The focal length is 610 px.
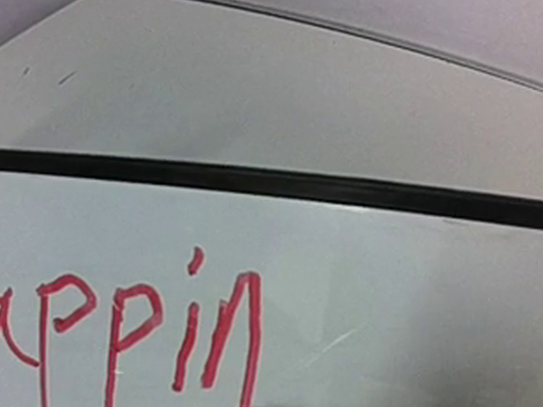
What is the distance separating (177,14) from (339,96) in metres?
0.25

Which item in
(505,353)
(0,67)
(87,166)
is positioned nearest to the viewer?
(505,353)

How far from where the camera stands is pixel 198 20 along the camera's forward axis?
2.113 ft

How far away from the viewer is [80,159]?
0.468 feet

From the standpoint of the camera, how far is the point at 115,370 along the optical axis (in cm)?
15.0

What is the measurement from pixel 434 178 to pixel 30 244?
1.077 feet

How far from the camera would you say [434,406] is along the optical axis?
0.415ft

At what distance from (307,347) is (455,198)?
47mm

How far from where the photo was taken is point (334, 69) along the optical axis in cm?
54.3

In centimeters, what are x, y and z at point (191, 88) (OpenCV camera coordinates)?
(-7.1, -10.3, 53.7)

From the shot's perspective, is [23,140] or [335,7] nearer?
[23,140]

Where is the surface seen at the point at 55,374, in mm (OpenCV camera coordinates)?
(-60, 47, 156)

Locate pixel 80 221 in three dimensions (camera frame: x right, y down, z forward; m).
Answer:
(-0.047, 0.004, 0.145)

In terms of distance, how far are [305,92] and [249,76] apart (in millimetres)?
59

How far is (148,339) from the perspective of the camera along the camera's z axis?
0.476ft

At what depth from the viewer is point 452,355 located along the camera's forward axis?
124mm

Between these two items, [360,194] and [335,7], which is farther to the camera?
[335,7]

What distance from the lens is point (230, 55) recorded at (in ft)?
1.89

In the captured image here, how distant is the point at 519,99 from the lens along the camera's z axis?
0.49 meters

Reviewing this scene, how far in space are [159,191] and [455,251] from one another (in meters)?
0.07

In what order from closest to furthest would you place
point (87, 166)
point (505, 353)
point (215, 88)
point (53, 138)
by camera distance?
1. point (505, 353)
2. point (87, 166)
3. point (53, 138)
4. point (215, 88)

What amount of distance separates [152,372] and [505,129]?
0.39 metres

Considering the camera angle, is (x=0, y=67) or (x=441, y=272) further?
(x=0, y=67)
